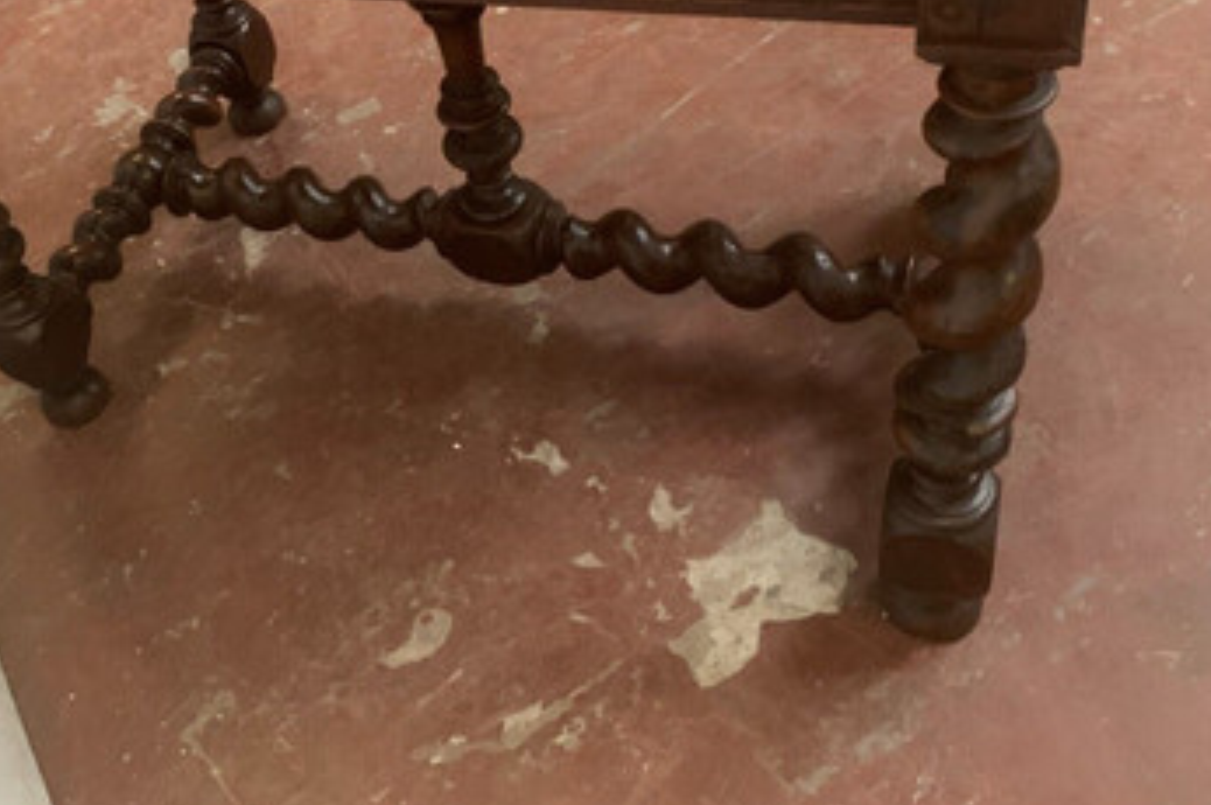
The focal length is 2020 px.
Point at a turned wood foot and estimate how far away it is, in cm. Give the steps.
Pixel: (964, 341)
Opposite edges: (929, 635), (999, 75)
Apparent span = √((999 − 929)² + (635 − 75)²) = 564 px
Real span ≈ 53.3 cm
Depth = focal length × real span ÷ apparent span = 2020 × 53.3 ÷ 564 = 190.9 cm
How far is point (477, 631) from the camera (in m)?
2.311
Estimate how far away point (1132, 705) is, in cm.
208.4
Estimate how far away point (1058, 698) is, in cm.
210.8
